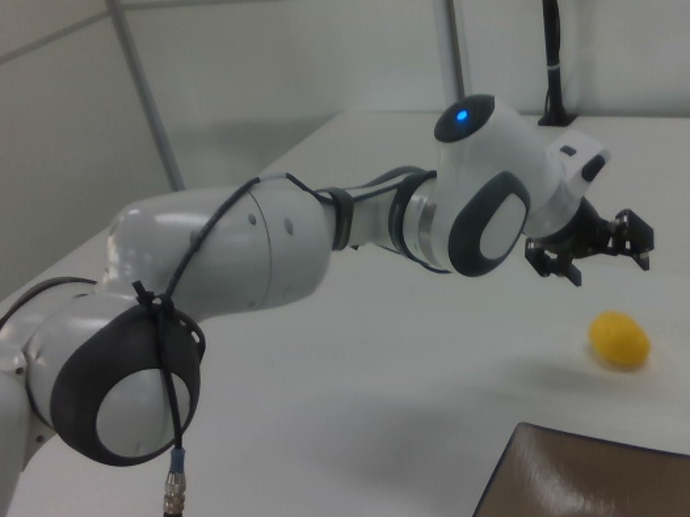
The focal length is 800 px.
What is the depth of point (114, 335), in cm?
56.3
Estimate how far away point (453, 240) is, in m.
0.795
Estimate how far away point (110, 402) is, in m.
0.545
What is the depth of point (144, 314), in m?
0.579
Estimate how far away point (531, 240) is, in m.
1.003
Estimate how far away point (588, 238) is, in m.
0.924
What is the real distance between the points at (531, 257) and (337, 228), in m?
0.290
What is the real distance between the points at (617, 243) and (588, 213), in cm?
7.3
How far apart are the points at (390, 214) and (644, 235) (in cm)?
32.0
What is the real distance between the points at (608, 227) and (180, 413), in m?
0.568
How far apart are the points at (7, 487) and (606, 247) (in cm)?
68.4
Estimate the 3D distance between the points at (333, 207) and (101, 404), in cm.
34.6
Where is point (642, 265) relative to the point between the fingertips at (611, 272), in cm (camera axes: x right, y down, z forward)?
2.6, -0.8, -4.2
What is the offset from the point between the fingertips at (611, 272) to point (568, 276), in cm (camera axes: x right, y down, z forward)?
-5.6, 0.5, 0.2
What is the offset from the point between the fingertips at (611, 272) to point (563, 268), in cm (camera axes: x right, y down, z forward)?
-6.8, -0.5, -2.4
